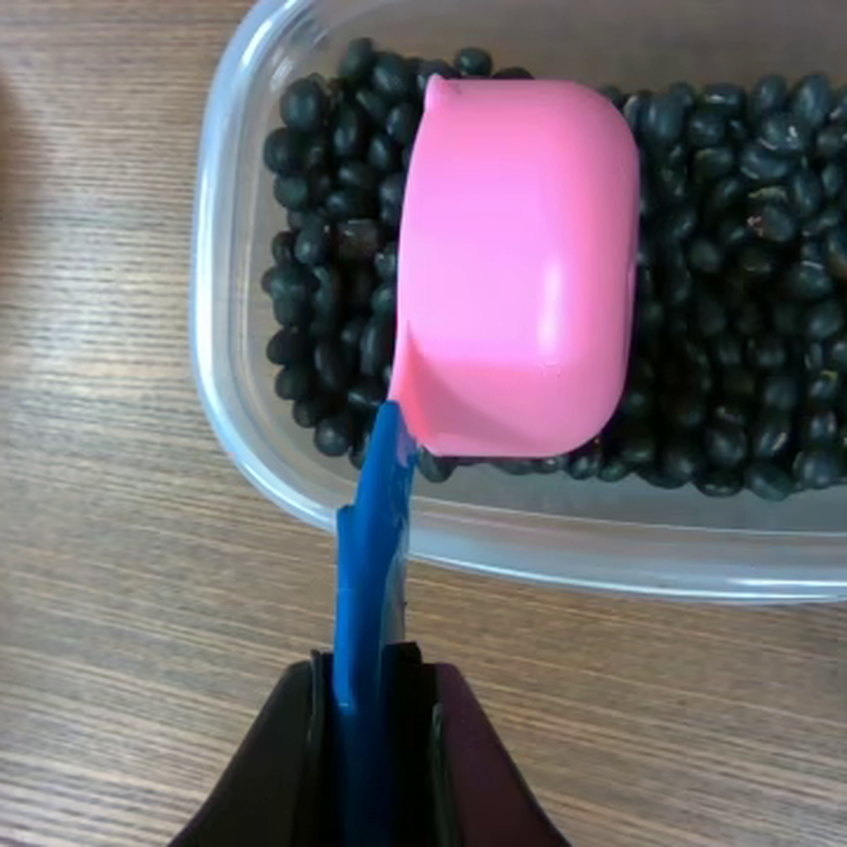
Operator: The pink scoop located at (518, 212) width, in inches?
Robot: About 1.6 in.
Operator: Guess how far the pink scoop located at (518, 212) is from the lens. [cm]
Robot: About 12.3 cm.
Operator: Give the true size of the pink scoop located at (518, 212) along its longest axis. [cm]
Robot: About 6.4 cm.
